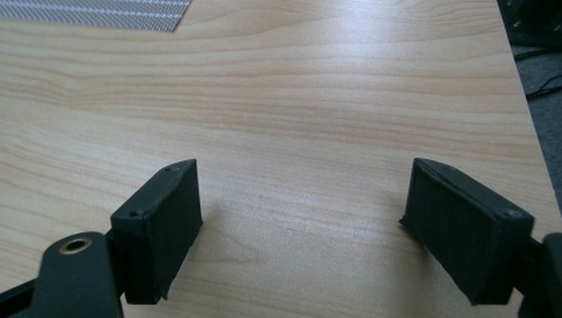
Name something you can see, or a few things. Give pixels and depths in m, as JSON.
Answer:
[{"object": "placemat", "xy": [98, 14], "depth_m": 0.170}]

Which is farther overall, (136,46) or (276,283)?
(136,46)

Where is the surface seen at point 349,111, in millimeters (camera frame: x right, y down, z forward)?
(30, -21, 128)

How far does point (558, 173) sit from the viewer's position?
0.887 metres

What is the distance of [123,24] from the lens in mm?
164

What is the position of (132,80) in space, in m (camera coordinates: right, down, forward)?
(-0.073, -0.039, 0.142)

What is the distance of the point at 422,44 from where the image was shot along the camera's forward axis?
147 millimetres

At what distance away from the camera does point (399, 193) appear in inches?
4.28

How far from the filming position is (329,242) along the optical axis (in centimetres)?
10.1

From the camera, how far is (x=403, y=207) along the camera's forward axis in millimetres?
106

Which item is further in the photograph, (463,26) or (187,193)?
(463,26)

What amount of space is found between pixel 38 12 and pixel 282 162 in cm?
18.0

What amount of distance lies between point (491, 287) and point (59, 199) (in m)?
0.142

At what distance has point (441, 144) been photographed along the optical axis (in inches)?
4.64

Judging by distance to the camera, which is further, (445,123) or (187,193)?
(445,123)

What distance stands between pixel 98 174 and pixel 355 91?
0.382 ft

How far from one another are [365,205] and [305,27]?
0.103 meters

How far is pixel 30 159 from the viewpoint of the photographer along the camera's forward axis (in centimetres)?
12.2
